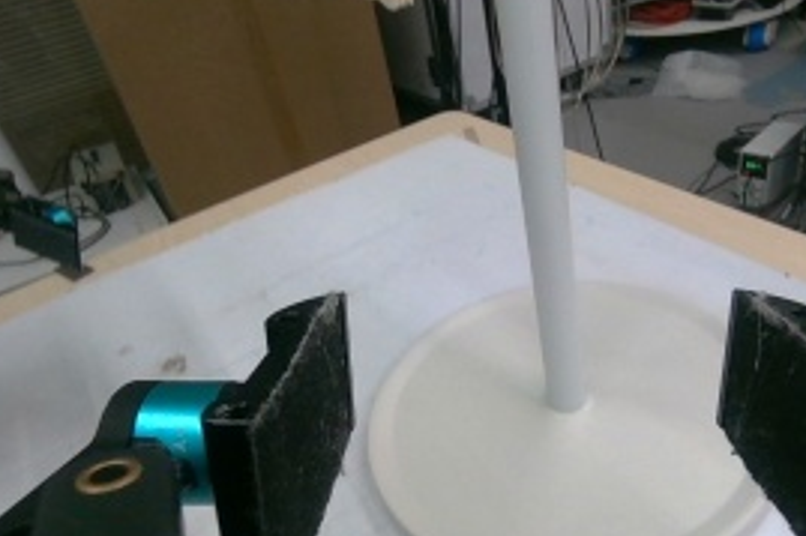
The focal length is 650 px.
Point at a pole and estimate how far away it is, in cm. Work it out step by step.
Location: (540, 181)
Edges: (520, 185), (567, 179)
Size in the image = sqrt((567 - 520)^2 + (185 - 179)^2) = 47 px
True size ≈ 1.9 cm
Depth = focal length * true size / size in the image = 650 * 1.9 / 47 = 26.3 cm
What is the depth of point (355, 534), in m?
0.302
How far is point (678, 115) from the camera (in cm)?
224.8
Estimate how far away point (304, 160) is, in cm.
196.0
